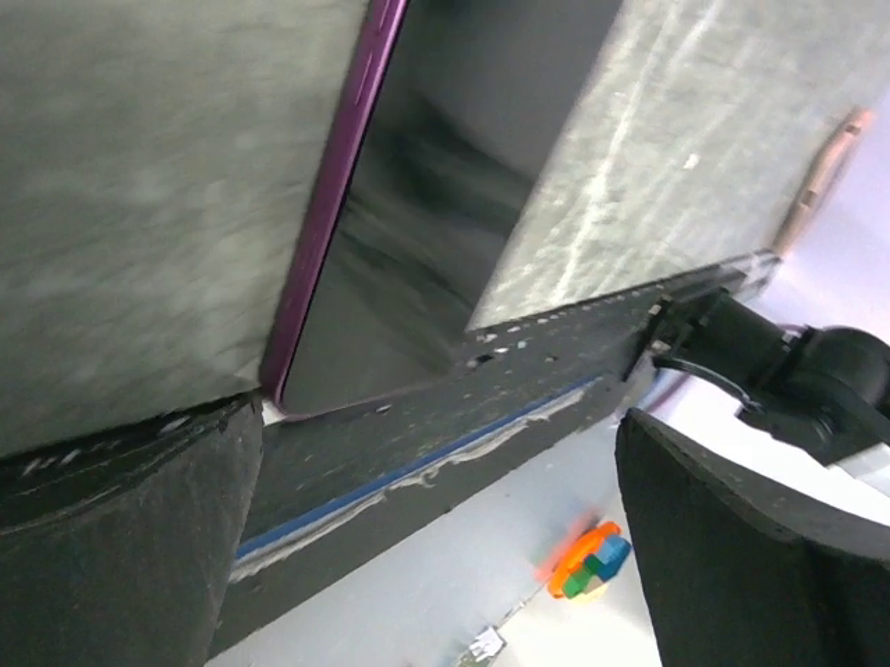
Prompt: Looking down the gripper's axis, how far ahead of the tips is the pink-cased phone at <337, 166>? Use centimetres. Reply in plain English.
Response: Ignoring sideways offset, the pink-cased phone at <337, 166> is ahead of the fingertips along the gripper's pointing direction by 2.3 cm.

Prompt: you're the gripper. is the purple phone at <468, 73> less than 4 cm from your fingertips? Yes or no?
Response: no

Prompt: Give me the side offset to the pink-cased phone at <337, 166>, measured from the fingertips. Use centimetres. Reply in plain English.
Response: The lateral offset of the pink-cased phone at <337, 166> from the gripper fingertips is 1.9 cm left.

